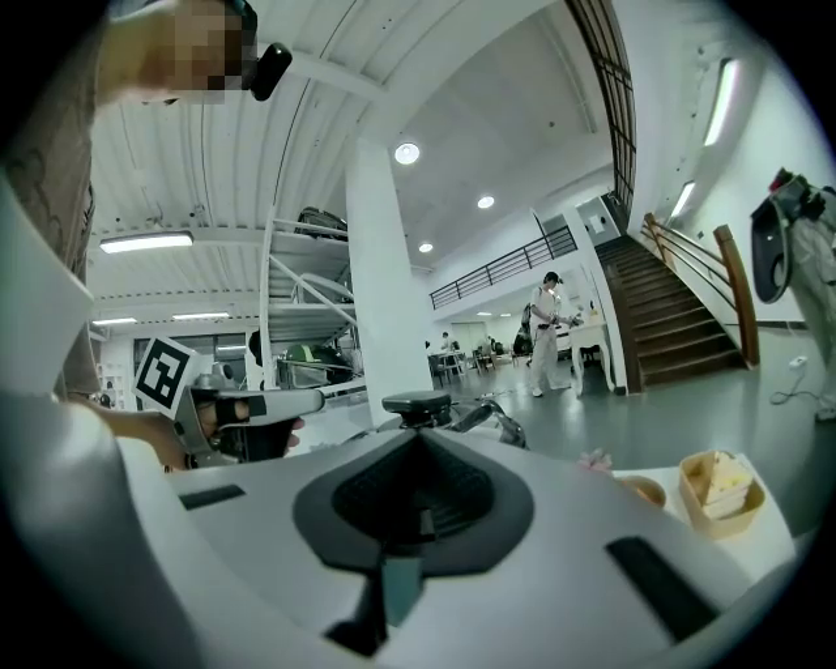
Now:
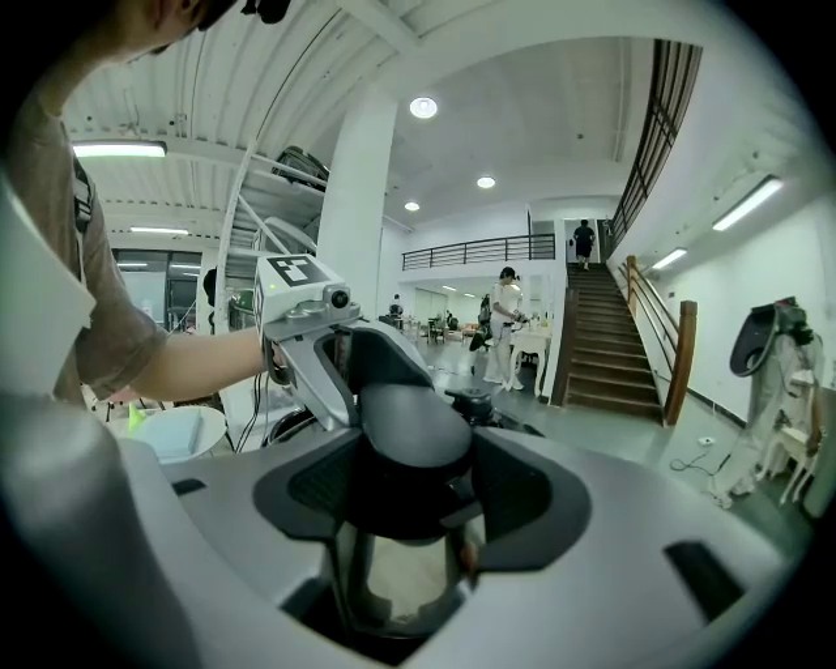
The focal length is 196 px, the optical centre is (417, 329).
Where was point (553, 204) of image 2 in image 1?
[555, 198]
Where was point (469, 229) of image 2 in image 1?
[485, 251]
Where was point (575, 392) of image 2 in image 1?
[650, 371]
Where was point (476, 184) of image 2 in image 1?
[477, 207]
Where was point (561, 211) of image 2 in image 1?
[565, 201]
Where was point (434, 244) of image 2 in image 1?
[457, 276]
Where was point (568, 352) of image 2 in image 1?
[629, 332]
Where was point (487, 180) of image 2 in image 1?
[487, 200]
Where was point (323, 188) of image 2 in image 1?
[345, 238]
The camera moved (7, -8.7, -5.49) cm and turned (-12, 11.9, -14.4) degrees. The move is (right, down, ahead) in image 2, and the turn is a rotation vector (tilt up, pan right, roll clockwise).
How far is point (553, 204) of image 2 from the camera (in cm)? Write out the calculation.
Same point in image 1: (555, 198)
Lens distortion: too large to triangulate
Estimated depth ~ 507.0 cm
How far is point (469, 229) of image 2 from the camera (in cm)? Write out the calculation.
Same point in image 1: (485, 251)
Lens distortion: too large to triangulate
Estimated depth ~ 644.2 cm
